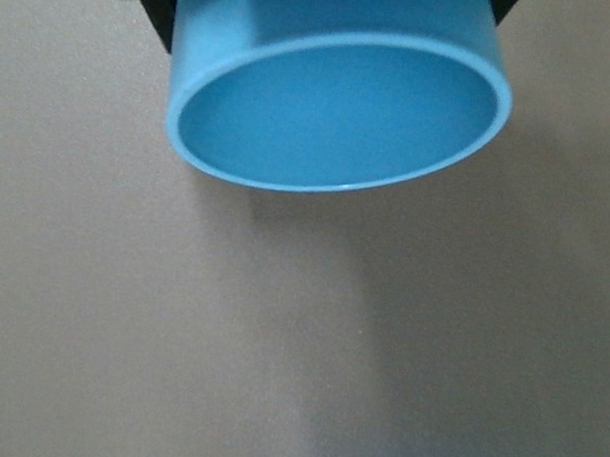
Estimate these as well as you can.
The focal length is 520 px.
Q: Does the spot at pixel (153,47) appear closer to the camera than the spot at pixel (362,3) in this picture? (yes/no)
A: no
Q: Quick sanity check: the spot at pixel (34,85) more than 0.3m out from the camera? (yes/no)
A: no
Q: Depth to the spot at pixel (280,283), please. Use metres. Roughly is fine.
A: 0.17
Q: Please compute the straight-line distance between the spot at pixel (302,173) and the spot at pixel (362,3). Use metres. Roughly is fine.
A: 0.07
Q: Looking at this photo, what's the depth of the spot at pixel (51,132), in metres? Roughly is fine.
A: 0.18
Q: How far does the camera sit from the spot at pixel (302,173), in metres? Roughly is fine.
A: 0.16
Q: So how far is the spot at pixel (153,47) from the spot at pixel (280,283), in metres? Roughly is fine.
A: 0.09
